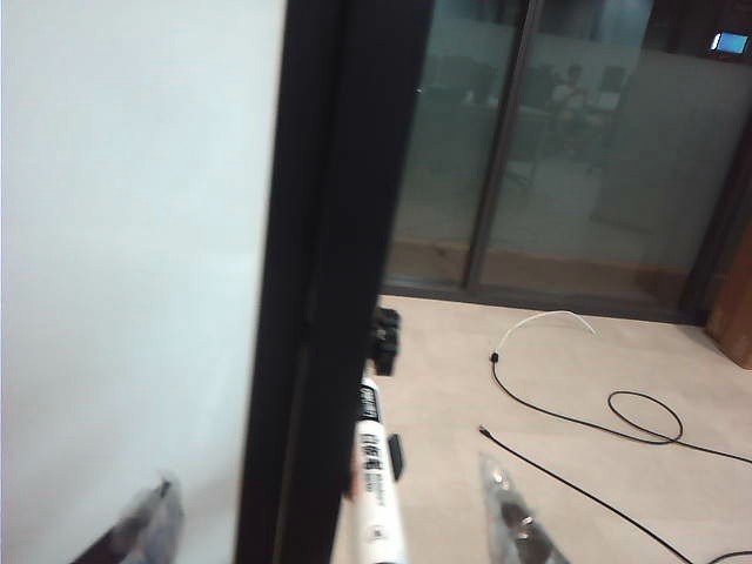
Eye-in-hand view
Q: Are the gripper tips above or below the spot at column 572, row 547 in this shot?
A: above
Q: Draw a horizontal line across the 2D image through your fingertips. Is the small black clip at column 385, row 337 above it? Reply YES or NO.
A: YES
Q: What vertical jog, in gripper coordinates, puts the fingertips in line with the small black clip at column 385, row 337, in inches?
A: 1 inch down
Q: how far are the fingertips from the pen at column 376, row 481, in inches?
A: 4 inches
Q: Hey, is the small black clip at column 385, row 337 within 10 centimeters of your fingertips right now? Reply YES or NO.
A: YES
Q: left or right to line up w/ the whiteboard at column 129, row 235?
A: left
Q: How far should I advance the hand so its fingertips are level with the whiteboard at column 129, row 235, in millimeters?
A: 81 millimeters
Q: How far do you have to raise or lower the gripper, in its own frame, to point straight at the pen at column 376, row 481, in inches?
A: down by 3 inches
